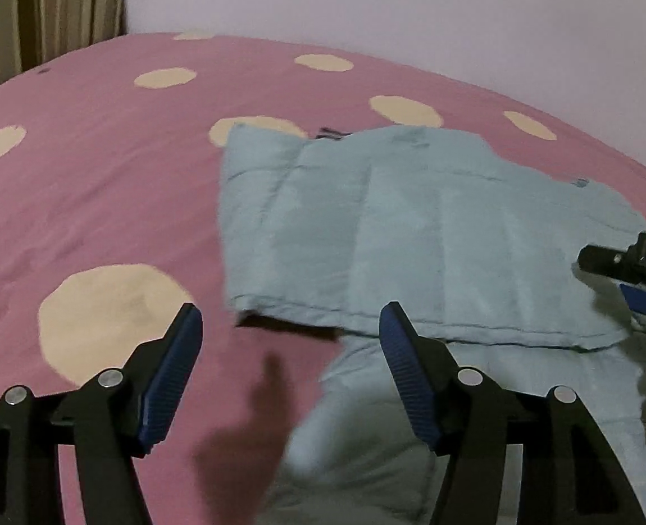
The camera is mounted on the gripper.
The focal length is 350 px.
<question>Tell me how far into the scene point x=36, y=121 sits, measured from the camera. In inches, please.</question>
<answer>~12.6 in</answer>
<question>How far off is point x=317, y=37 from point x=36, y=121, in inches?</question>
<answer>~23.5 in</answer>
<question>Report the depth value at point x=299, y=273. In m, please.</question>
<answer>~0.192 m</answer>
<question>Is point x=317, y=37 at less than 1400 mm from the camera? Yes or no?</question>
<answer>Yes</answer>
